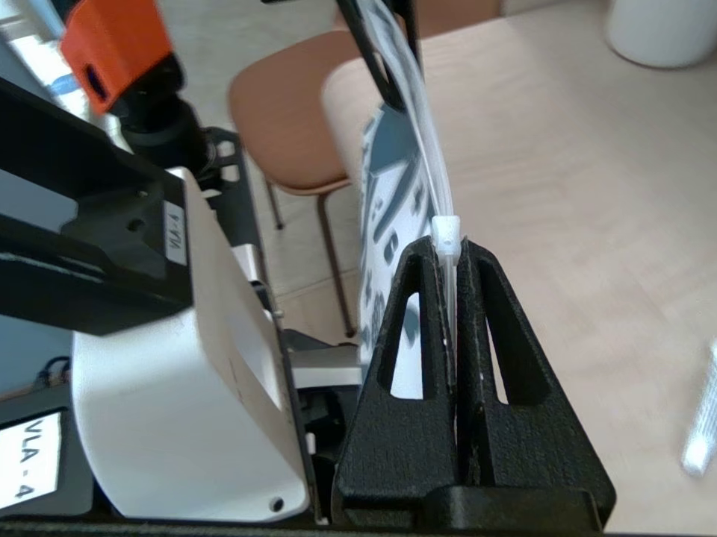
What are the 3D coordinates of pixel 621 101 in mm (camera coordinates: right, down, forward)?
(216, -139, 377)

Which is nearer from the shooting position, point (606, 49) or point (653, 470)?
point (653, 470)

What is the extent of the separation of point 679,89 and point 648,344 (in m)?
0.242

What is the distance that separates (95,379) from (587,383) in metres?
0.248

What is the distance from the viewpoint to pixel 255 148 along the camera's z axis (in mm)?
908

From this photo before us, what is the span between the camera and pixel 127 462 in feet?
0.950

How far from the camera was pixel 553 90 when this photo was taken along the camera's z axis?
0.397 metres

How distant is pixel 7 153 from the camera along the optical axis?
0.782ft

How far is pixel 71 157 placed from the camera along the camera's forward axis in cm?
24.9

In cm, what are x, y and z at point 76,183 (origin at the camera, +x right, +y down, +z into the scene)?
(-14.3, -4.4, 26.0)

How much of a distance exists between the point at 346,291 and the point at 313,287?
109 millimetres

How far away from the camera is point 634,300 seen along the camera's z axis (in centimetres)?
28.0

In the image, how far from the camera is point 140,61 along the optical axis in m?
0.481

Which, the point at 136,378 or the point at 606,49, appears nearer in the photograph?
the point at 136,378

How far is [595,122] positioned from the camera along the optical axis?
1.204ft

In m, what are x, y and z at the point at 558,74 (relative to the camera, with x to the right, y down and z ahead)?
(0.175, -0.171, 0.407)

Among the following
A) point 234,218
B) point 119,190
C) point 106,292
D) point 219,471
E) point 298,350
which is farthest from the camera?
point 298,350

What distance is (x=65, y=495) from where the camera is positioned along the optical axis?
1.293 feet

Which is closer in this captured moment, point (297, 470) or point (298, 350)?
point (297, 470)

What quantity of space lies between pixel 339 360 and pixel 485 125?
1.907 ft

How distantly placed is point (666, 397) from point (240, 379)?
0.240 meters

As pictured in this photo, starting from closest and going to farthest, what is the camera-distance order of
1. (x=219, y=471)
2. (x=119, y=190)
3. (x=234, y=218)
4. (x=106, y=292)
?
(x=106, y=292)
(x=119, y=190)
(x=219, y=471)
(x=234, y=218)

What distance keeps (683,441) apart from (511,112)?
0.273m
